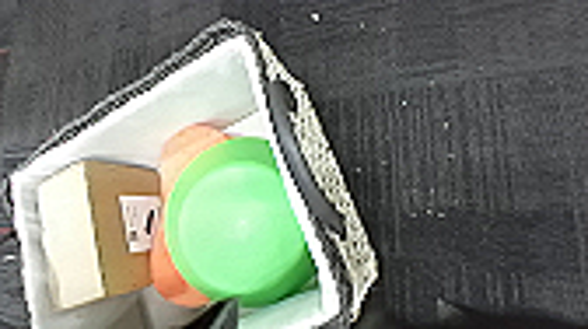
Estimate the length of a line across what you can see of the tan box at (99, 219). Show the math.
Physical size ≈ 16.5 cm
Endpoints: (99, 162), (99, 295)
Size in pixels = 295 - 162 = 133 px
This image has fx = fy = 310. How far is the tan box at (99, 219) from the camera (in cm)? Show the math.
Distance from the camera = focal length × physical size / size in pixels = 310 × 16.5 / 133 = 38.5 cm
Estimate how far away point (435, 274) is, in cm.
35.2
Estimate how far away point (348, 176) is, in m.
0.41
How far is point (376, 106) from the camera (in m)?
0.40
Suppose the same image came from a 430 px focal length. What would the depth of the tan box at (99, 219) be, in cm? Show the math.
Distance from the camera = focal length × physical size / size in pixels = 430 × 16.5 / 133 = 53.3 cm
